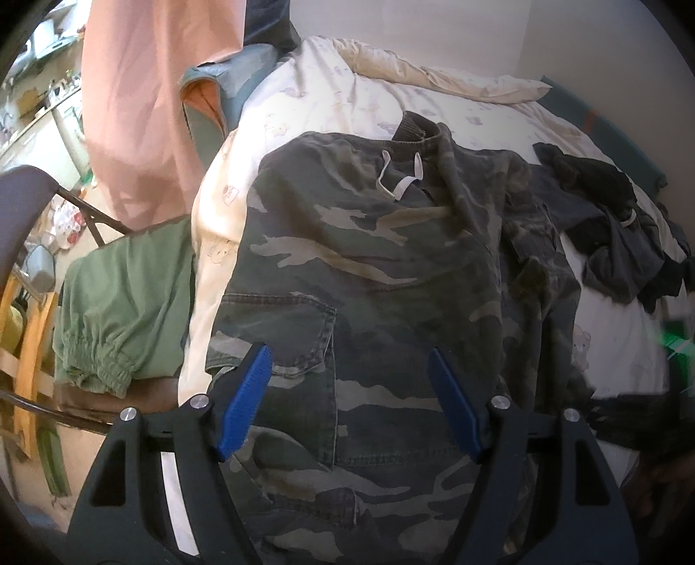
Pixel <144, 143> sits 419 mm from the camera.
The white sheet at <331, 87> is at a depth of 587 mm.
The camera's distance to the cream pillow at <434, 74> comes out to 765 mm.
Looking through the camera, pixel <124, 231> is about 434 mm away.
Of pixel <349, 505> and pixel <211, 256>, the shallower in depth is pixel <349, 505>.
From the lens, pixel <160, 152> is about 456 mm away.
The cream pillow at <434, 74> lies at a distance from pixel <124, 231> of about 1121 mm.
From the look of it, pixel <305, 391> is 191 mm from the camera.
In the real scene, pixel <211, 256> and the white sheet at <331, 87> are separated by 569 mm, point to point.
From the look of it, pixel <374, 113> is 571 mm from the camera.
